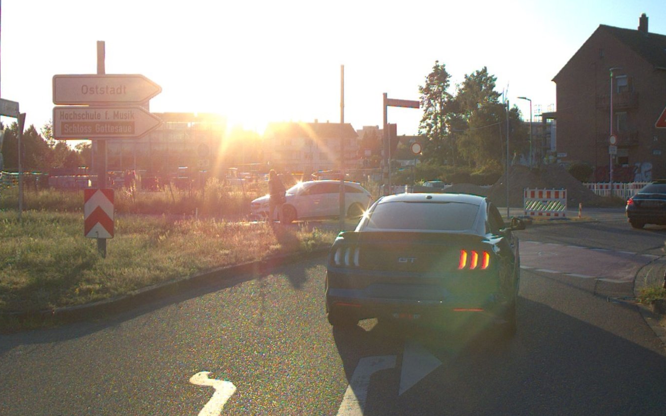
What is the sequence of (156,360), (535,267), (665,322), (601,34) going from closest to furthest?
(156,360)
(665,322)
(535,267)
(601,34)

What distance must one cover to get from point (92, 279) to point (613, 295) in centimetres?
725

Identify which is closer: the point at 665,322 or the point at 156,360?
the point at 156,360

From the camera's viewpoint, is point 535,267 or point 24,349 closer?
point 24,349

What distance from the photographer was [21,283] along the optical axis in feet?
36.4

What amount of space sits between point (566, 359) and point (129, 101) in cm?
820

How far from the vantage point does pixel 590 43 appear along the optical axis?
64656mm

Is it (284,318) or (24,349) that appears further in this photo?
(284,318)

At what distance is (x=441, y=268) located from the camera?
7122 millimetres

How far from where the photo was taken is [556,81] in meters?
67.8

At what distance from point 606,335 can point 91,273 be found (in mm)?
7184

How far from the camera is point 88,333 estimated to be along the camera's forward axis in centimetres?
857

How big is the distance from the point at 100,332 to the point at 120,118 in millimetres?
4924

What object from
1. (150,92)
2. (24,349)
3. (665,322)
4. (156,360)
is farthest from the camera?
(150,92)

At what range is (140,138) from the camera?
1276cm

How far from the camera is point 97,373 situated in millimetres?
6743

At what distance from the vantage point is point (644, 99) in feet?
198

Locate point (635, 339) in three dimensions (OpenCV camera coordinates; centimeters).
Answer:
(312, 129, 820)

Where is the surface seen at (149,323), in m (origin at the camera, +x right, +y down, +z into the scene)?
(-2.05, 1.23, 9.08)

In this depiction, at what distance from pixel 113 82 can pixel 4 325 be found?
5.30 metres

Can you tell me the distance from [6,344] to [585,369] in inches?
218

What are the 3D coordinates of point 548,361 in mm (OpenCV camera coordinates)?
(1935, 1311, 7170)

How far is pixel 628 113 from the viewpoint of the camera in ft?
202
